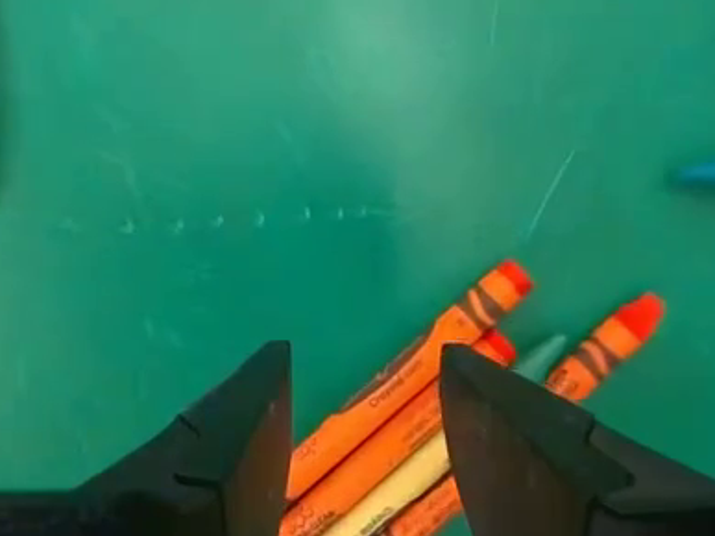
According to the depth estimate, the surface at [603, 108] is 13 cm from the camera.
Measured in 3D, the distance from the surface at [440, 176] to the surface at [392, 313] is 3 cm.
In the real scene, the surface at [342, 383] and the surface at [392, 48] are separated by 7 cm, point to point.
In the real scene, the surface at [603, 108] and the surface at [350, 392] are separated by 8 cm, point to point.
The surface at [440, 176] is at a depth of 13 cm.
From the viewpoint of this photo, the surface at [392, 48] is 12 cm away.
